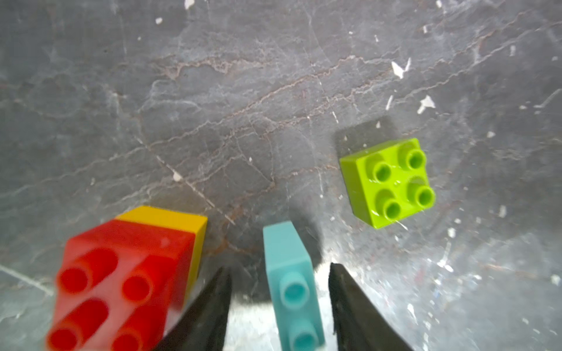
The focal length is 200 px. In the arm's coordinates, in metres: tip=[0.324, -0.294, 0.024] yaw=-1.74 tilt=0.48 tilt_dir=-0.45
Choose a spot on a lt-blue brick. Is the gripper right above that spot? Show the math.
Lt-blue brick: at (286, 242)
Where the gripper would land: (280, 279)
Offset right in the picture ≈ 0.000 m
Offset up in the picture ≈ 0.021 m
Picture right, in the arm's axes = (cos(yaw), sin(yaw)) = (cos(-1.74), sin(-1.74)) = (-0.168, -0.986)
Picture up, in the arm's axes = (-sin(yaw), cos(yaw)) = (0.986, -0.168)
Move = offset right × picture right + offset up × picture up = 0.000 × (-0.168, -0.986) + 0.021 × (0.986, -0.168) = (0.021, -0.004) m
New position = tip + move = (0.324, -0.294) + (0.021, -0.004) = (0.345, -0.298) m
Distance to move = √(0.021² + (-0.004)²) = 0.021 m
Lined up (within 0.02 m)? 0.021 ≥ 0.02, so no
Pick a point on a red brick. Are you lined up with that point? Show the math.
Red brick: at (121, 282)
Where the gripper would land: (280, 279)
Offset right in the picture ≈ -0.049 m
Offset up in the picture ≈ 0.021 m
Picture right, in the arm's axes = (cos(yaw), sin(yaw)) = (cos(-1.74), sin(-1.74)) = (-0.168, -0.986)
Picture up, in the arm's axes = (-sin(yaw), cos(yaw)) = (0.986, -0.168)
Move = offset right × picture right + offset up × picture up = -0.049 × (-0.168, -0.986) + 0.021 × (0.986, -0.168) = (0.029, 0.045) m
New position = tip + move = (0.324, -0.294) + (0.029, 0.045) = (0.353, -0.249) m
Distance to move = √(0.029² + 0.045²) = 0.054 m
Lined up (within 0.02 m)? 0.054 ≥ 0.02, so no
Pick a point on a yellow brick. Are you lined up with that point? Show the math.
Yellow brick: at (170, 217)
Where the gripper would land: (280, 279)
Offset right in the picture ≈ -0.050 m
Offset up in the picture ≈ 0.030 m
Picture right, in the arm's axes = (cos(yaw), sin(yaw)) = (cos(-1.74), sin(-1.74)) = (-0.168, -0.986)
Picture up, in the arm's axes = (-sin(yaw), cos(yaw)) = (0.986, -0.168)
Move = offset right × picture right + offset up × picture up = -0.050 × (-0.168, -0.986) + 0.030 × (0.986, -0.168) = (0.038, 0.044) m
New position = tip + move = (0.324, -0.294) + (0.038, 0.044) = (0.362, -0.250) m
Distance to move = √(0.038² + 0.044²) = 0.058 m
Lined up (within 0.02 m)? 0.058 ≥ 0.02, so no
